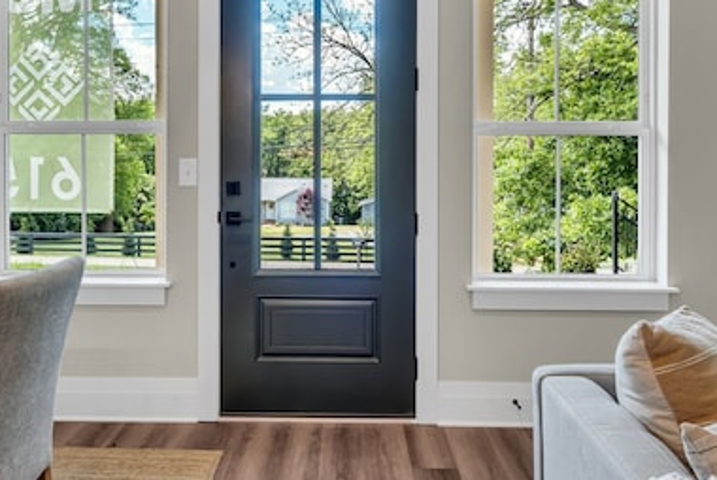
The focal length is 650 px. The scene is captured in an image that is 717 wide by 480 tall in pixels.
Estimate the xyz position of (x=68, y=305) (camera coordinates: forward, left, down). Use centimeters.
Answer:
(155, 70, 15)

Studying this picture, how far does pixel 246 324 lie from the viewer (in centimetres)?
296

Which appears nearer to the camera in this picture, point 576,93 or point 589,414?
point 589,414

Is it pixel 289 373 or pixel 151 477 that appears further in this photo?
pixel 289 373

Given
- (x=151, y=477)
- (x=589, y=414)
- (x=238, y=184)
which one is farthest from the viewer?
(x=238, y=184)

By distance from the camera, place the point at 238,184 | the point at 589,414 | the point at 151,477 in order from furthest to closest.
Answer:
the point at 238,184
the point at 151,477
the point at 589,414

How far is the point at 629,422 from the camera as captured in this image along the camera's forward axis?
1327 mm

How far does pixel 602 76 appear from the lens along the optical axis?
2.96 meters

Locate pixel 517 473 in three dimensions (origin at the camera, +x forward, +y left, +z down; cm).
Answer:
(255, -60, 87)

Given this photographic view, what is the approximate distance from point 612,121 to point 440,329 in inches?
48.8

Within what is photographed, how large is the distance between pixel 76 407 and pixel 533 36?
2.70 m

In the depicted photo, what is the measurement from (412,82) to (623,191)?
1.12m

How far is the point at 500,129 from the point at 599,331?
3.29 ft

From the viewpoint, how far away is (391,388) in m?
2.99

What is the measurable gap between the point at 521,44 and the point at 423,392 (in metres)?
1.65

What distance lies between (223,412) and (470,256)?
1320 millimetres

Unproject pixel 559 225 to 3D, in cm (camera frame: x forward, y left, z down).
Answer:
(305, -93, -7)

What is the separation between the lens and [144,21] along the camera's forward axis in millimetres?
2934

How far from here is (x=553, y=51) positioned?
295cm

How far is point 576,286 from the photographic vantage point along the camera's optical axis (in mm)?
2972

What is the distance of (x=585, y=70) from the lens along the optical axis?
2.96m

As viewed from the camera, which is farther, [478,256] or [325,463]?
[478,256]

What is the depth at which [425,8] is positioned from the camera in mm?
2795
